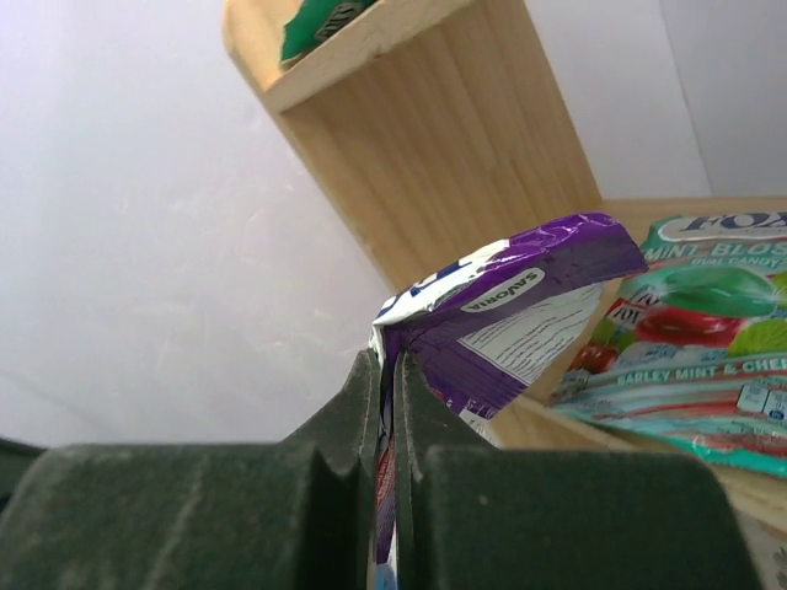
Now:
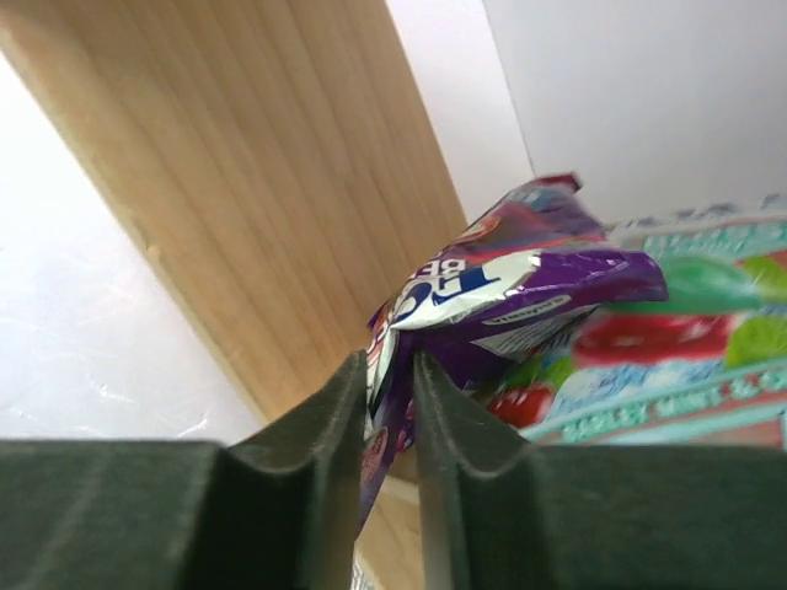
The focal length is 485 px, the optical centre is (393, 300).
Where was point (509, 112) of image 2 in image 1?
[661, 43]
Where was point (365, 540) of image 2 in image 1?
[502, 428]
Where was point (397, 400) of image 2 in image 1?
moved
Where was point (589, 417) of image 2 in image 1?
[633, 373]
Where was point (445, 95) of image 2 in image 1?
[591, 38]
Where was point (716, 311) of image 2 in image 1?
[735, 315]
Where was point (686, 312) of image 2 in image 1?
[715, 312]
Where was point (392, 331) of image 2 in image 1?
moved
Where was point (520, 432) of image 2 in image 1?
[596, 377]
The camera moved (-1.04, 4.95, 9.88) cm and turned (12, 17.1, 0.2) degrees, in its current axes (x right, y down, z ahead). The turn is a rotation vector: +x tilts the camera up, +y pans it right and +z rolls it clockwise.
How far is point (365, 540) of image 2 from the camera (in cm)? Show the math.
Same point in image 1: (502, 428)
Lens distortion: small
With the camera's turn undone = (502, 428) rotated by (-12, -17.1, -0.2) degrees = (358, 541)
Parallax in x = 358 - 365 = -7 px, too small to triangulate
Depth by eye ≈ 27.5 cm
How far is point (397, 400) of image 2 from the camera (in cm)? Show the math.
Same point in image 1: it moved, so can't triangulate
Depth by eye ≈ 13.8 cm
